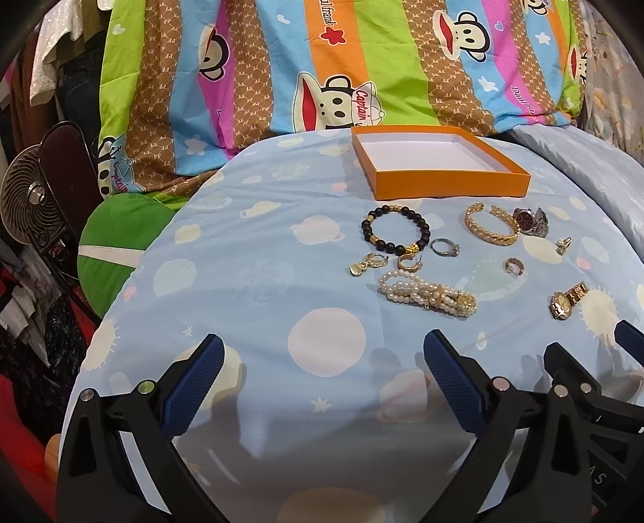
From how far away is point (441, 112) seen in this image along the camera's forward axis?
1.530 ft

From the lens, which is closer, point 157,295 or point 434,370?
point 434,370

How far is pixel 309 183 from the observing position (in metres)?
0.292

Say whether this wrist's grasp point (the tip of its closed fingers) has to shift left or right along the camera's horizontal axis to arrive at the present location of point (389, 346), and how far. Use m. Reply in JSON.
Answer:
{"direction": "right", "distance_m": 0.039}

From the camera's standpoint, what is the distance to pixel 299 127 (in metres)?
0.513

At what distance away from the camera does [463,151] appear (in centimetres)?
33.8

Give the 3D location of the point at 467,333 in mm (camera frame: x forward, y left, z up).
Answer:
(131, -90, -45)

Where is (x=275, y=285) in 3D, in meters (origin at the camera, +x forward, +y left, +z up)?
(0.181, 0.034, -0.018)

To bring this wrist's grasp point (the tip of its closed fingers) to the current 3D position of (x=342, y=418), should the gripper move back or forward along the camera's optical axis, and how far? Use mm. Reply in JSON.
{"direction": "back", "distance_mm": 22}

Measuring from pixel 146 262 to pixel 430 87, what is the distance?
66.9 centimetres

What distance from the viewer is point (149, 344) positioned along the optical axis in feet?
0.490

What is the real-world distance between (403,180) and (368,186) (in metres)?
0.054

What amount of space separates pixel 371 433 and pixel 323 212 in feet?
0.650

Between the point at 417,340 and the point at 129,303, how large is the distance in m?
0.246

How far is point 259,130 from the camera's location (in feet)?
1.705

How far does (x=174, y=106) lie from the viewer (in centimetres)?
41.4

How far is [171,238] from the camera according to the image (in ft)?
0.814

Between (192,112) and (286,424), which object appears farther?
(192,112)

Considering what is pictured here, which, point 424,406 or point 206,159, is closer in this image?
point 424,406

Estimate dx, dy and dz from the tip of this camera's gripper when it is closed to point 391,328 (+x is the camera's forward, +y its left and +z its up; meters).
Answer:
(0.013, -0.043, -0.007)

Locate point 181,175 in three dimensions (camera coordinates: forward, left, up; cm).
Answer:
(52.0, 35.0, 21.4)

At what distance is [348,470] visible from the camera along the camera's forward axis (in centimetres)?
8.8

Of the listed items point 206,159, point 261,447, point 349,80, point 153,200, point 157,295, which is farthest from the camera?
point 206,159

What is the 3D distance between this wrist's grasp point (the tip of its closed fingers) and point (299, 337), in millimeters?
25

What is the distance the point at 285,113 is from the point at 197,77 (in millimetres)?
268

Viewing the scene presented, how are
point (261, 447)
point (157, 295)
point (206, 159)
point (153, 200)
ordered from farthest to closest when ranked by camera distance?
1. point (206, 159)
2. point (153, 200)
3. point (157, 295)
4. point (261, 447)

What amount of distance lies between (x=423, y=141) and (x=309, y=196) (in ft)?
0.834
